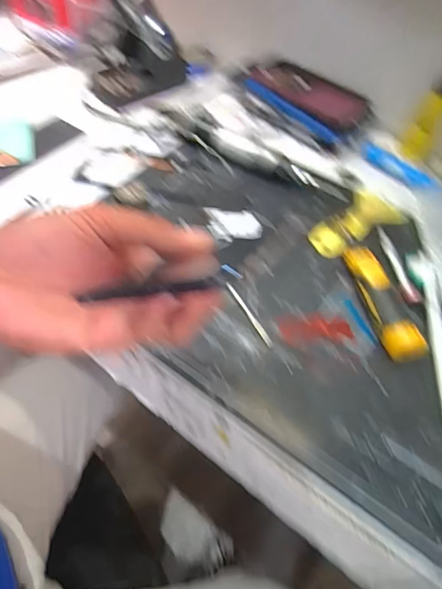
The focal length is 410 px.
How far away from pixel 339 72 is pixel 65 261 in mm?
589

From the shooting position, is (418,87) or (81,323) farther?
(418,87)

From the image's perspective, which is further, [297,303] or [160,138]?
[160,138]

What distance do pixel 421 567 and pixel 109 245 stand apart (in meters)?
0.299

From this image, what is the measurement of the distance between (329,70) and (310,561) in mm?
986

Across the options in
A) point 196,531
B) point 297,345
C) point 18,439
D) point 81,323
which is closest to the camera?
point 81,323

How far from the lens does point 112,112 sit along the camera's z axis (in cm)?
58.5

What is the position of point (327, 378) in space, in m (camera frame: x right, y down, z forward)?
(0.093, 0.075, 0.368)

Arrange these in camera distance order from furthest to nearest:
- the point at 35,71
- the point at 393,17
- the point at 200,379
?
the point at 35,71
the point at 393,17
the point at 200,379

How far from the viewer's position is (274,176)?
51.3 cm

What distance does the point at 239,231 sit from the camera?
1.529ft

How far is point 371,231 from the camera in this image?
19.13 inches

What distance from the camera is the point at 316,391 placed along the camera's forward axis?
1.175ft

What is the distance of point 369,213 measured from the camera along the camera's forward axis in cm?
51.6

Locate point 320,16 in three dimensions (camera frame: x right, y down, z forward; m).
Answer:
(0.137, -0.389, 0.605)

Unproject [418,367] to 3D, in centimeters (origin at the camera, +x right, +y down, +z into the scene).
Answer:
(17.2, 6.6, 37.4)

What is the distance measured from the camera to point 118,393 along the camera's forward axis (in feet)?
1.999

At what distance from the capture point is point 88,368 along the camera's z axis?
595mm

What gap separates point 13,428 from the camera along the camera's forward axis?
1.603 ft

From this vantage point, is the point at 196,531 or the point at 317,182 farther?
the point at 196,531

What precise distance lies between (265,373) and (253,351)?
0.077 ft

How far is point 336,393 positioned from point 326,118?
1.300 ft

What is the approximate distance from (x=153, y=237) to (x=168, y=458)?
980 millimetres
